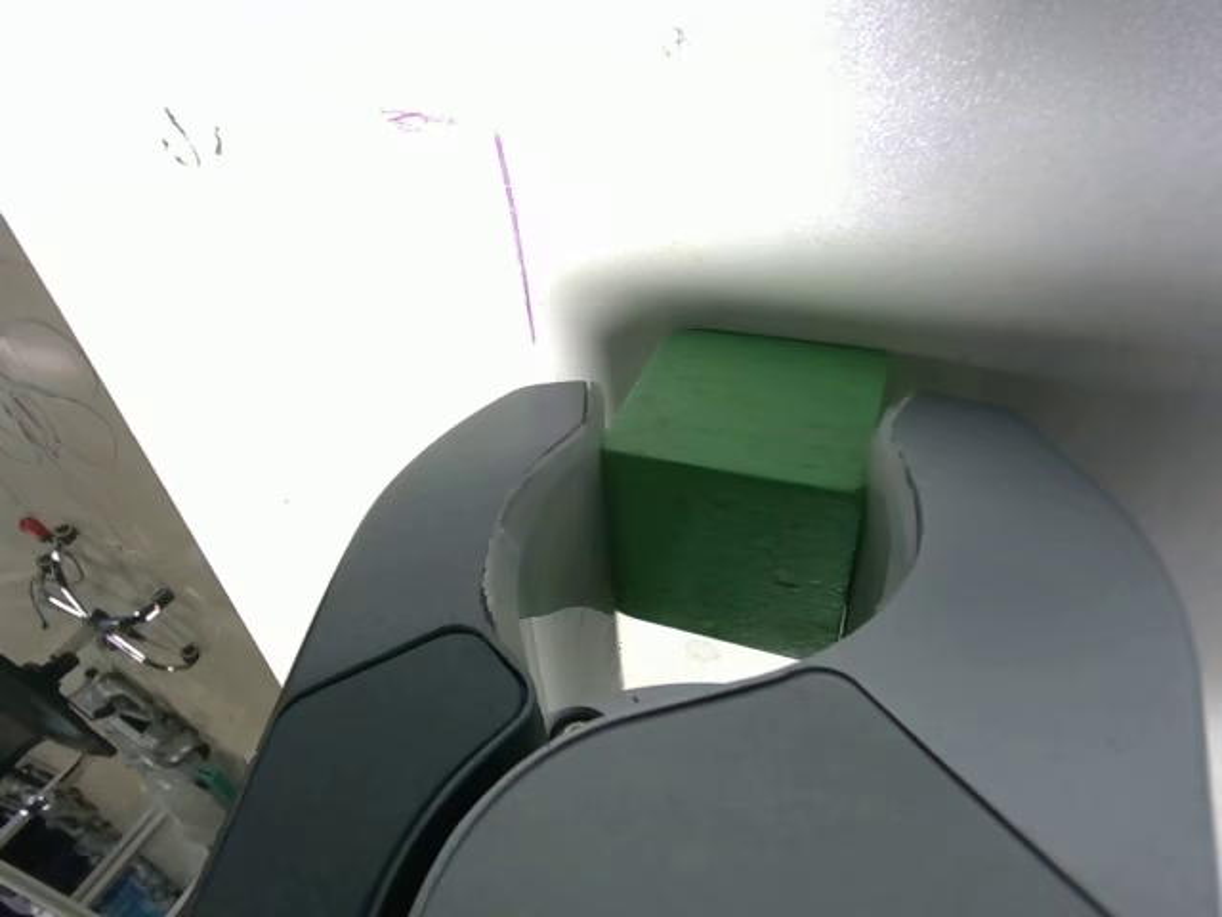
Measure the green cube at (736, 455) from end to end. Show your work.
Physical size ~ 5.3 cm
Endpoints: (705, 635), (758, 337)
Apparent size = sqrt((758 - 705)**2 + (635 - 337)**2) = 303 px
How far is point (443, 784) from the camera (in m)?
0.06
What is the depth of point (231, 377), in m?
0.21
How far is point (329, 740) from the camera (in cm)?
6.7
